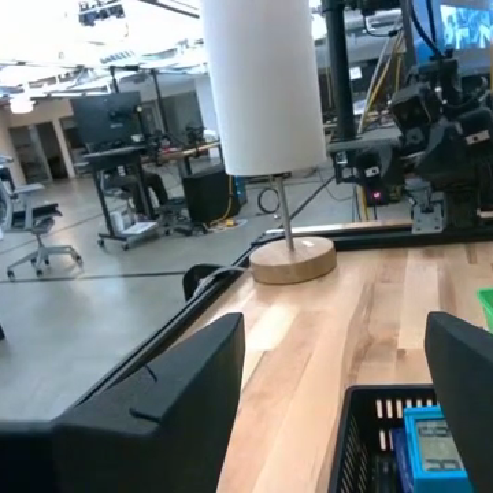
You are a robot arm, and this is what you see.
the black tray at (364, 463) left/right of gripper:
Right
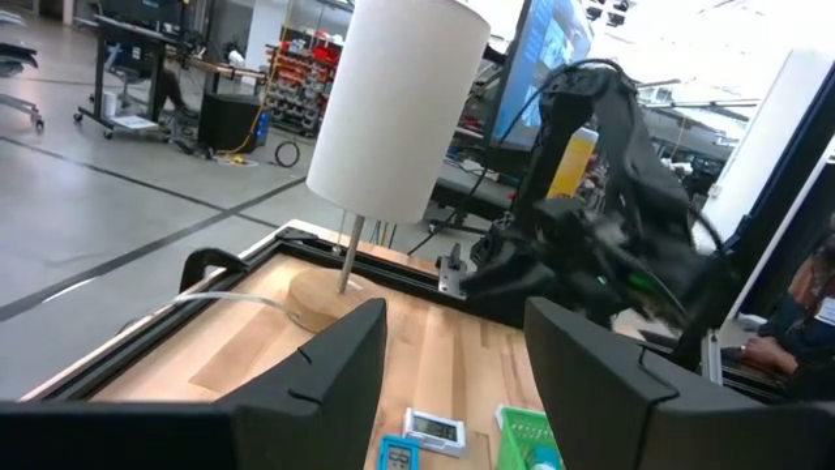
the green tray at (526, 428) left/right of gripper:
Right
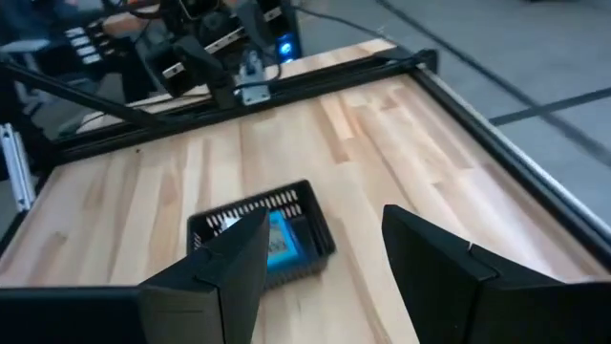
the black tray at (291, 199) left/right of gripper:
Left
